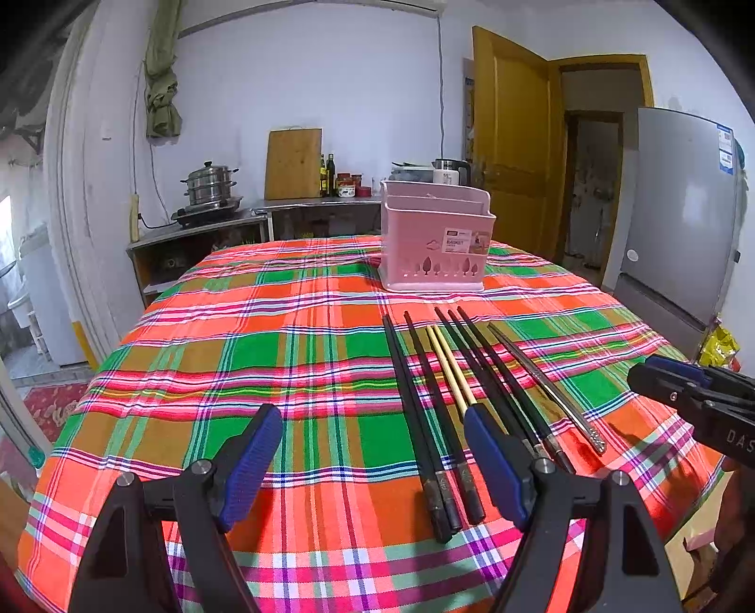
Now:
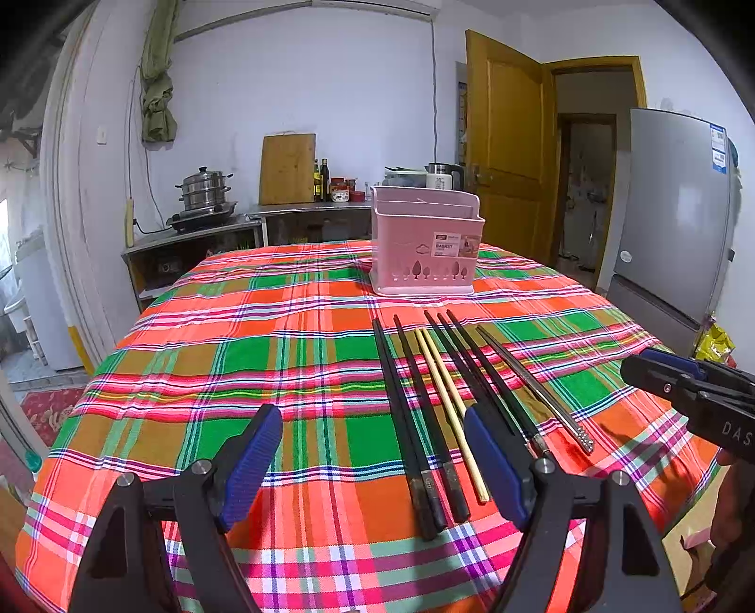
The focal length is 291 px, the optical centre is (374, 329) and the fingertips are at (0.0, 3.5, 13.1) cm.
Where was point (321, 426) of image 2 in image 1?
[332, 425]
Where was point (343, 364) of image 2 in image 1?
[354, 362]
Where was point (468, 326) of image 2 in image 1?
[480, 323]
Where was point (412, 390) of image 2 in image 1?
[425, 388]
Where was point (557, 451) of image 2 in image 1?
[569, 451]
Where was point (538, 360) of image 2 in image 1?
[550, 358]
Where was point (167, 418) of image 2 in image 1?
[173, 417]
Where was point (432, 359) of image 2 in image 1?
[444, 356]
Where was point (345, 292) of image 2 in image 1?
[354, 287]
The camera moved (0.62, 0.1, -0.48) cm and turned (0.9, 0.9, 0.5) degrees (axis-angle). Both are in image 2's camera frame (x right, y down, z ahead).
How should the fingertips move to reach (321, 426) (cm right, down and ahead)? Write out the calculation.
In image 1: (332, 425)
Lens distortion: small
With the camera's turn undone = (332, 425) rotated by (-0.9, -0.9, -0.5) degrees = (328, 431)
Shift in x = 328 - 321 = 7 px, too small to triangulate
Depth by eye: about 19.1 cm
Right of the camera: about -3.7 cm
Down from the camera: about 6.6 cm
Offset = (right, down, depth) - fingertips = (-3.7, 6.6, 19.1) - (0.0, 3.5, 13.1) = (-3.7, 3.1, 6.0) cm
Between the fingers? no
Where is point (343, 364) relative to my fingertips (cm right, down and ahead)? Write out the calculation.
In image 1: (354, 362)
Lens distortion: small
With the camera's turn undone = (354, 362) rotated by (-0.9, -0.9, -0.5) degrees = (350, 367)
Shift in x = 350 - 343 = 7 px, too small to triangulate
Depth by eye: about 25.3 cm
Right of the camera = (x - centre x) * depth / focal length = (343 - 374) * 25.3 / 291 = -2.7 cm
Down from the camera = (y - centre y) * depth / focal length = (364 - 329) * 25.3 / 291 = 3.0 cm
Offset = (right, down, depth) - fingertips = (-2.7, 3.0, 25.3) - (0.0, 3.5, 13.1) = (-2.7, -0.5, 12.2) cm
Between the fingers? no
